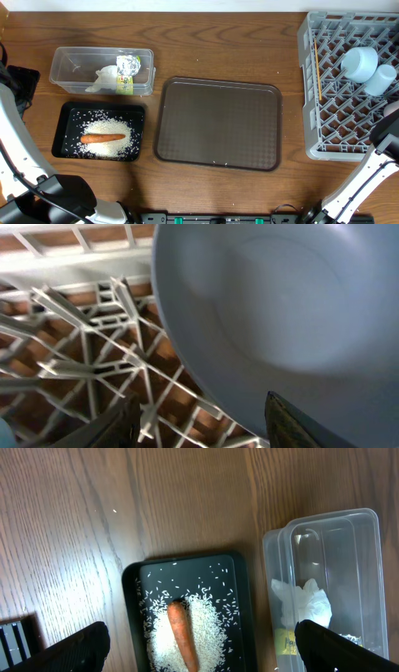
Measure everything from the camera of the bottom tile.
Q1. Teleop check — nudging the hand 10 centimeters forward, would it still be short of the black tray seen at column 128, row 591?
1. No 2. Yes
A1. 2

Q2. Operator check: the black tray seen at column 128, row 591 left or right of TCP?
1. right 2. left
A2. 2

